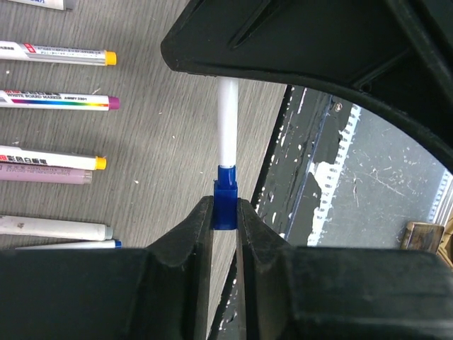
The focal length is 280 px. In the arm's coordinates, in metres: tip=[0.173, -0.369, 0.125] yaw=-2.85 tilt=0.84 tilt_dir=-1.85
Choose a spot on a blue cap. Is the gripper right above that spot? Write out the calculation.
Blue cap: at (225, 185)
Where the gripper would land: (158, 167)
Error right in the image ~ -0.007 m (measured in the arm's xy plane; from this camera angle, the point appears right of the landing spot)
Error up in the image ~ 0.014 m (measured in the arm's xy plane; from this camera angle, the point appears below the landing spot)
Image right, in the arm's axes = (cos(yaw), sin(yaw)) = (cos(-2.85), sin(-2.85)) = (-0.958, -0.287)
Image up, in the arm's axes = (-sin(yaw), cos(yaw)) = (0.287, -0.958)
Move = error right * image right + error up * image up = -0.007 * (-0.958, -0.287) + 0.014 * (0.287, -0.958) = (0.011, -0.011) m
Goal = tip + move = (0.173, -0.369) + (0.011, -0.011) = (0.184, -0.380) m
Distance to move = sqrt(0.011**2 + (-0.011)**2) = 0.016 m
Lined up (within 0.02 m)? 0.016 < 0.02, so yes
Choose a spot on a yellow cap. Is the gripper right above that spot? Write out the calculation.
Yellow cap: at (110, 56)
Where the gripper would land: (158, 167)
Error right in the image ~ -0.036 m
Error up in the image ~ 0.085 m
Image right, in the arm's axes = (cos(yaw), sin(yaw)) = (cos(-2.85), sin(-2.85)) = (-0.958, -0.287)
Image up, in the arm's axes = (-sin(yaw), cos(yaw)) = (0.287, -0.958)
Move = error right * image right + error up * image up = -0.036 * (-0.958, -0.287) + 0.085 * (0.287, -0.958) = (0.059, -0.071) m
Goal = tip + move = (0.173, -0.369) + (0.059, -0.071) = (0.232, -0.440) m
Distance to move = sqrt(0.059**2 + (-0.071)**2) = 0.092 m
Lined up (within 0.02 m)? 0.092 >= 0.02, so no
